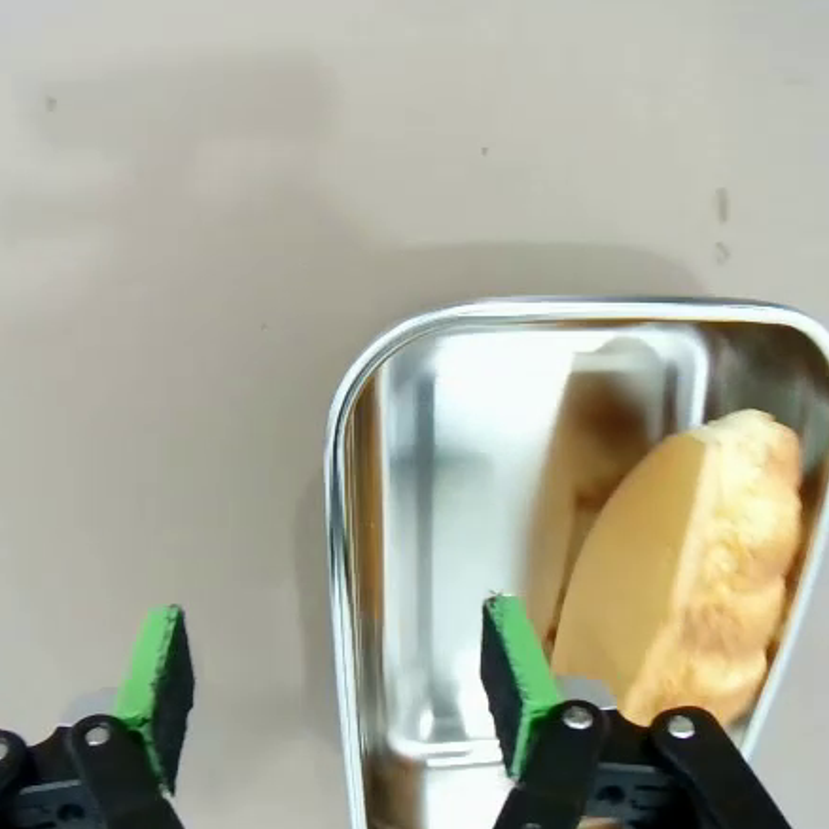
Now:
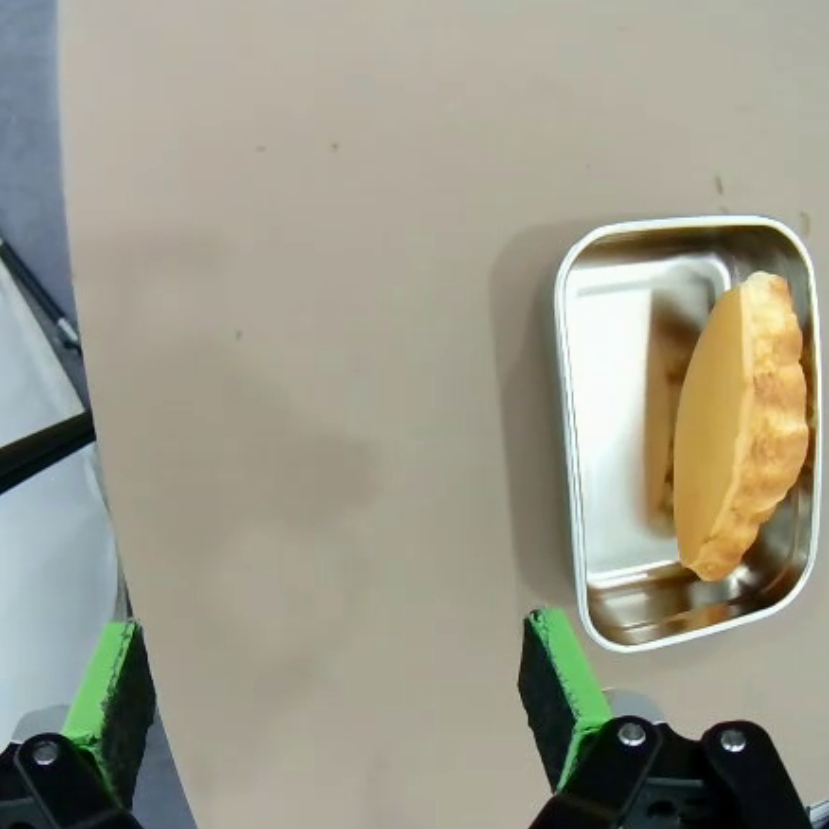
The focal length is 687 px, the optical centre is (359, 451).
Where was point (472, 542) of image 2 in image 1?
[253, 682]
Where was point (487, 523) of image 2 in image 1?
[274, 664]
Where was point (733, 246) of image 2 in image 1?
[726, 330]
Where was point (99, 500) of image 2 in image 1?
hidden
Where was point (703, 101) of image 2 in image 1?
[719, 60]
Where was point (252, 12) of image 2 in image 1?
out of view
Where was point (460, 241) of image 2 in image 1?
[246, 265]
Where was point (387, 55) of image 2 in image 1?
out of view
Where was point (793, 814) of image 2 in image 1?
on the gripper
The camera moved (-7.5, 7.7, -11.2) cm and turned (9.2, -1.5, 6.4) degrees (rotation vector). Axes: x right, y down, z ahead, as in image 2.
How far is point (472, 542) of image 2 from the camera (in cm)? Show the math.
Same point in image 1: (253, 682)
Lens distortion: too large to triangulate
Depth by eye ≈ 33.0 cm
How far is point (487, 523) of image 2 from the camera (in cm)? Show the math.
Same point in image 1: (274, 664)
Lens distortion: small
Without the rotation = (274, 664) rotated by (-9.2, 1.5, -6.4) degrees = (319, 799)
Parallax in y = 799 − 523 = 276 px
Pixels from centre = 799 − 451 = 348 px
Depth = (focal length × move down − pixels from centre × move ahead) / parallax = (687 × 7.7 − 348 × (-11.2)) / 276 = (5289.9 − (-3897.6)) / 276 = 9187.5 / 276 = 33.3 cm
